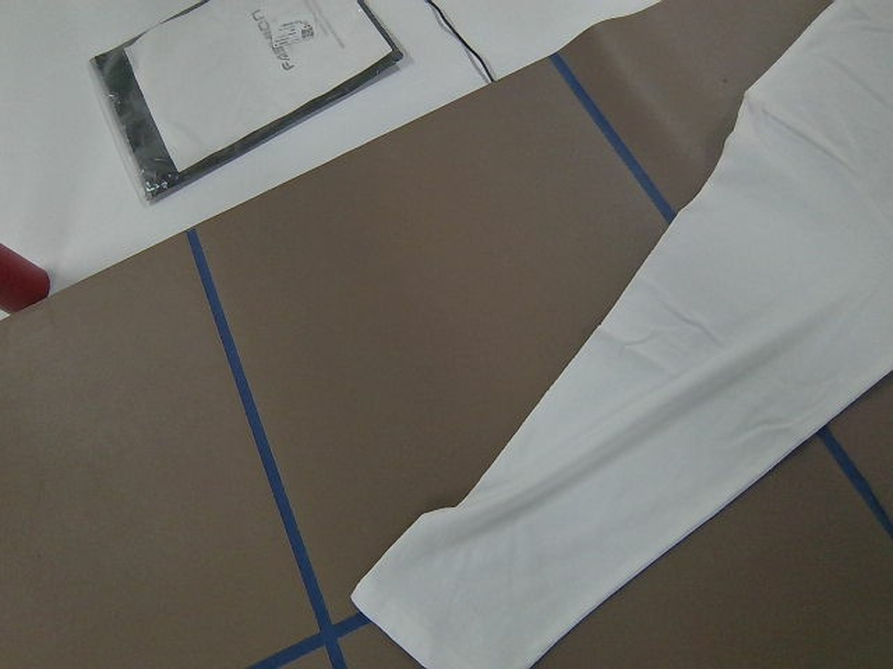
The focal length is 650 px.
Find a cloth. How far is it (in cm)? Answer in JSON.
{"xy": [751, 326], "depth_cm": 52.3}
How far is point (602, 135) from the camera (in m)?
0.608
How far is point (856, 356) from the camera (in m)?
0.503
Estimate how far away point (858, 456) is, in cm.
47.8
